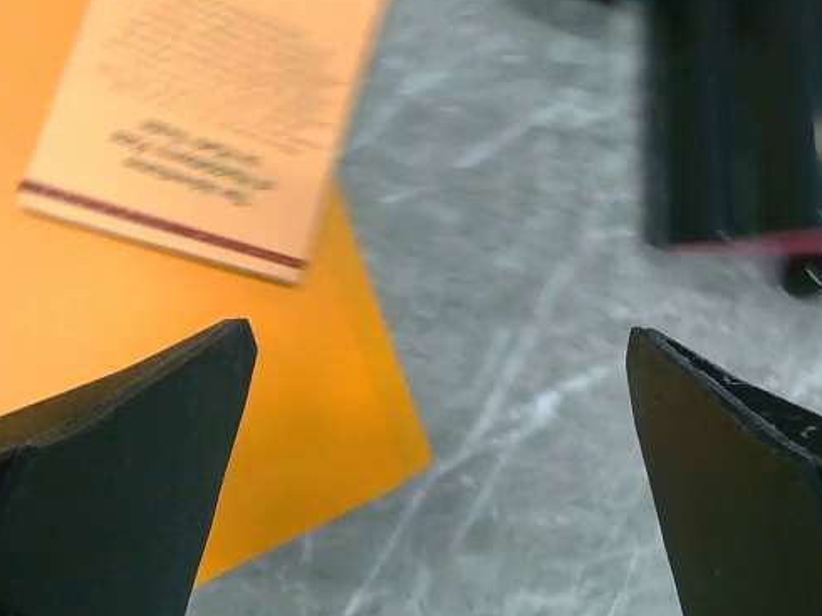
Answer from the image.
Splitting the photo down the middle, which half would be safe to throw away if the booklet is needed, left or right?

right

To get farther from the booklet, which way should the gripper slide sideways in the camera's view, right or left?

right

